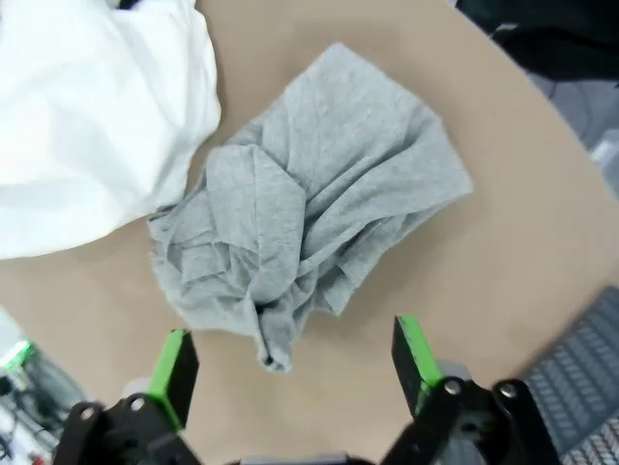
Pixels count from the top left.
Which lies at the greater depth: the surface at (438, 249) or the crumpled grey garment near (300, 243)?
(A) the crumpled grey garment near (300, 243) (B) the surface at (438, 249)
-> (B) the surface at (438, 249)
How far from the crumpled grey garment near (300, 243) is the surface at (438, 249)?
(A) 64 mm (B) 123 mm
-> (B) 123 mm
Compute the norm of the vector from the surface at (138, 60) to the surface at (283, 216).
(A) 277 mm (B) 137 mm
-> (B) 137 mm
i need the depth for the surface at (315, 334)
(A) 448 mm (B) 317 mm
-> (B) 317 mm
